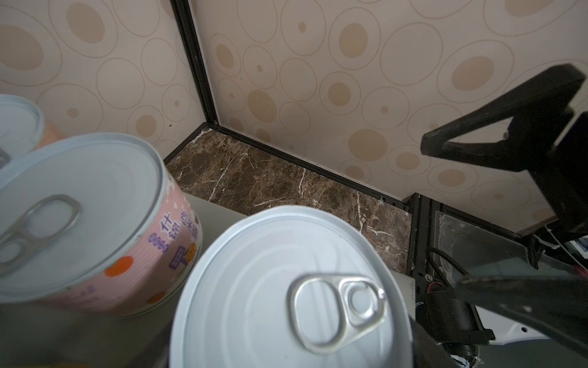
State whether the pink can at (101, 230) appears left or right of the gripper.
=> Pretty sure it's left.
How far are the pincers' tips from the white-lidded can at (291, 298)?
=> The white-lidded can at (291, 298) is 31 millimetres away.
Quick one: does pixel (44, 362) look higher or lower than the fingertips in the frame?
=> In the frame, pixel (44, 362) appears lower than the fingertips.
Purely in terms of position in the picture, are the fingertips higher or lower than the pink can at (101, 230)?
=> In the picture, the fingertips appear lower than the pink can at (101, 230).
